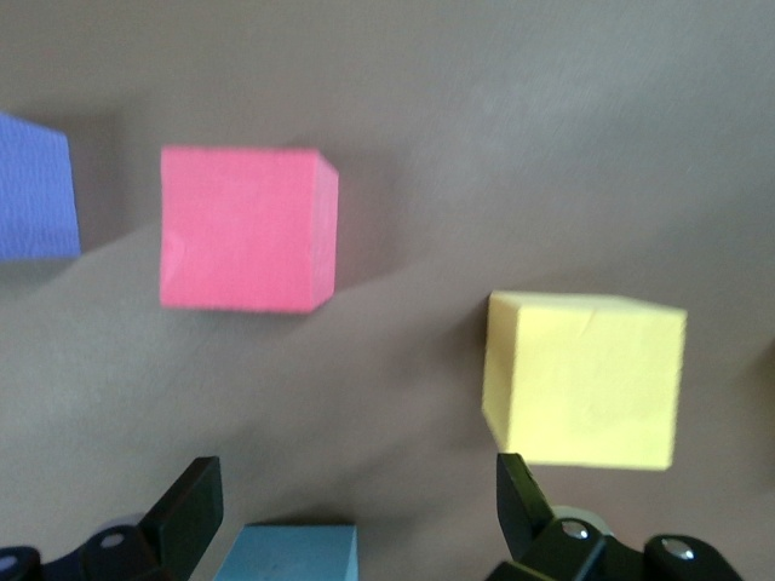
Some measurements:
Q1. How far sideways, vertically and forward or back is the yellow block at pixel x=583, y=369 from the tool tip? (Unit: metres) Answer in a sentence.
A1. In gripper coordinates, the offset from the fingertips to the yellow block at pixel x=583, y=369 is 0.083 meters right, 0.029 meters up and 0.014 meters forward.

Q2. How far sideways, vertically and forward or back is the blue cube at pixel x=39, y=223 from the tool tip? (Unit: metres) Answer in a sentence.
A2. In gripper coordinates, the offset from the fingertips to the blue cube at pixel x=39, y=223 is 0.149 meters left, 0.085 meters up and 0.059 meters forward.

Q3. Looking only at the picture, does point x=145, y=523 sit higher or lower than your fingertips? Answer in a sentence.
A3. In the picture, point x=145, y=523 appears lower than the fingertips.

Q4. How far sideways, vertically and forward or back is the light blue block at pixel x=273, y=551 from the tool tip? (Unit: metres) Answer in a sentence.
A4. In gripper coordinates, the offset from the fingertips to the light blue block at pixel x=273, y=551 is 0.047 meters left, 0.075 meters down and 0.058 meters forward.

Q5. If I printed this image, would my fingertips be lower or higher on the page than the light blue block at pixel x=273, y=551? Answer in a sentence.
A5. The fingertips are higher in the image.

